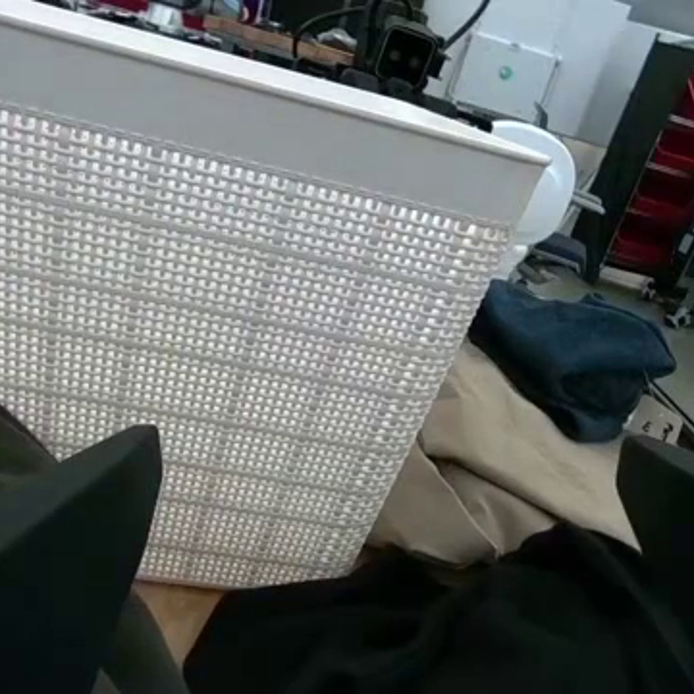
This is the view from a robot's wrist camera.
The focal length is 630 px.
Prompt: From the camera's view, does the gripper sit left or right of the tan garment at pixel (496, 479)?
[1] left
[2] right
Response: 1

Prompt: Is the gripper on the left-hand side of the black garment at pixel (552, 625)?
[1] Yes
[2] No
Response: 1

Prompt: which way does the black garment at pixel (552, 625) move in the image to get to the tan garment at pixel (496, 479), up or down?
[1] up
[2] down
Response: 1

